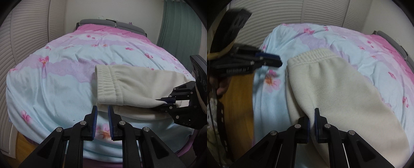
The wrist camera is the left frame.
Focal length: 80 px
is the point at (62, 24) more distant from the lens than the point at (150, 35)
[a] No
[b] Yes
[a]

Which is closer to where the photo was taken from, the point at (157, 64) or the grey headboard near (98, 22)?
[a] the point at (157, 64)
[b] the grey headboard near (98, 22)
[a]

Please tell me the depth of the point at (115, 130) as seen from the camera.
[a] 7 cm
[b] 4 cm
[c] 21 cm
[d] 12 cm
[a]

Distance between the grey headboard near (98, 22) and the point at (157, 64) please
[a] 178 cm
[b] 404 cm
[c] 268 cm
[a]

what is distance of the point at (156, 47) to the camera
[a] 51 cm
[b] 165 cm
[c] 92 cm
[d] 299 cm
[c]

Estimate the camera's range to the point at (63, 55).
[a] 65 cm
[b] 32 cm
[b]

